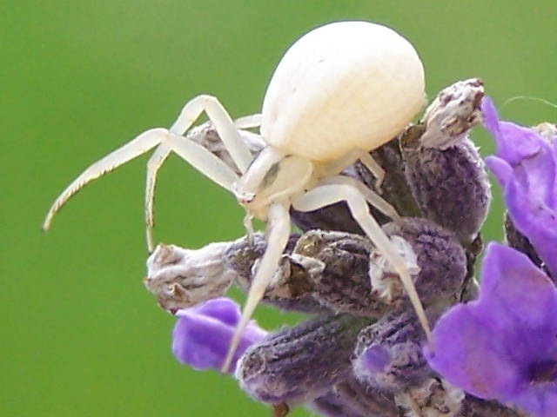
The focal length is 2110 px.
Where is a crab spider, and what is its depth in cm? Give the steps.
Pixel: (299, 142)
Opposite edges: (43, 228), (422, 71)
Span in pixels = sqrt((422 - 43)^2 + (228 - 71)^2) = 410 px
Actual span ≈ 1.5 cm
Depth = focal length * actual span / span in pixels = 2110 * 1.5 / 410 = 7.7 cm
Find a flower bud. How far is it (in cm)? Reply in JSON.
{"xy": [449, 162], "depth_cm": 7.8}
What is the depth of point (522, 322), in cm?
7.2
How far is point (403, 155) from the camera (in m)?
0.078
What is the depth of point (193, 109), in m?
0.084
